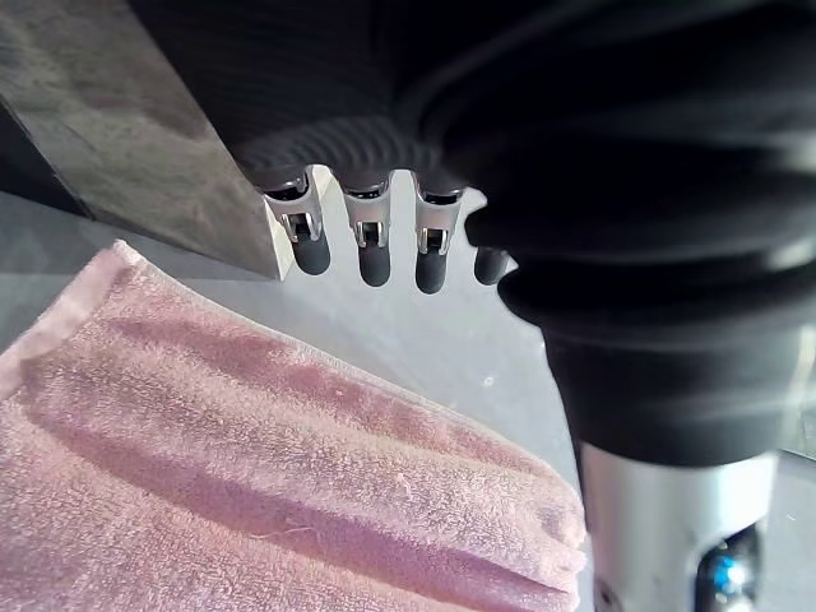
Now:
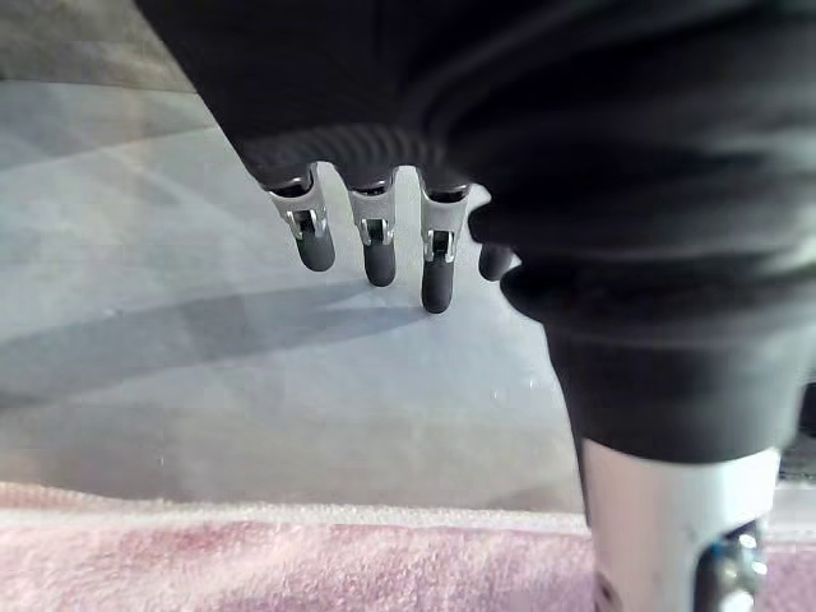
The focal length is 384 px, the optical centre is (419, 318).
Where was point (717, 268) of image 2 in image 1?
on the gripper
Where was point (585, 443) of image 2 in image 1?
on the gripper
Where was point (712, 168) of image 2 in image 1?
on the gripper
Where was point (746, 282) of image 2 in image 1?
on the gripper
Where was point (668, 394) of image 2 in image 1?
on the gripper
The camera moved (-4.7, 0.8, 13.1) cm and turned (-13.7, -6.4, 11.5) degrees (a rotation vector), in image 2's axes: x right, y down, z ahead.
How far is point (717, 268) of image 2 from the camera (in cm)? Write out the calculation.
In image 1: it moves with the camera, so can't triangulate
Estimated depth ≈ 4.5 cm
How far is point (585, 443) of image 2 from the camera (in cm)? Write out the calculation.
In image 1: it moves with the camera, so can't triangulate
Estimated depth ≈ 6.5 cm
